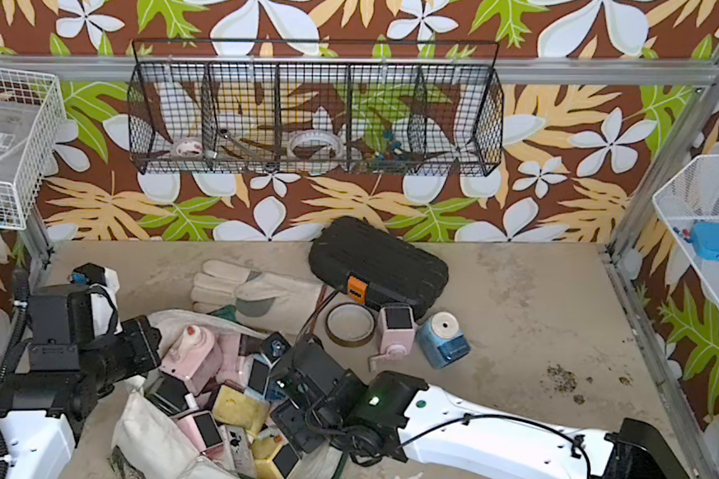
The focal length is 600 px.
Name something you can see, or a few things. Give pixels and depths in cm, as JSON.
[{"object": "blue pencil sharpener", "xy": [443, 341], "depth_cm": 100.7}, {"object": "black hard case", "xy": [409, 279], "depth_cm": 109.5}, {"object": "brown tape roll", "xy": [349, 323], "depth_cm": 109.2}, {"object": "large pink pencil sharpener", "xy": [191, 355], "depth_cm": 84.5}, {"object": "yellow pencil sharpener", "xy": [230, 404], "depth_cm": 87.6}]
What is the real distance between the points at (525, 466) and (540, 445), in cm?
2.4
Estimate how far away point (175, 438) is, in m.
0.74
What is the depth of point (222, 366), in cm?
90.9
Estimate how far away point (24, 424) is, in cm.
53.6
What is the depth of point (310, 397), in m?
0.65
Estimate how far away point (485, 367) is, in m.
1.05
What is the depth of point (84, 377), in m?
0.61
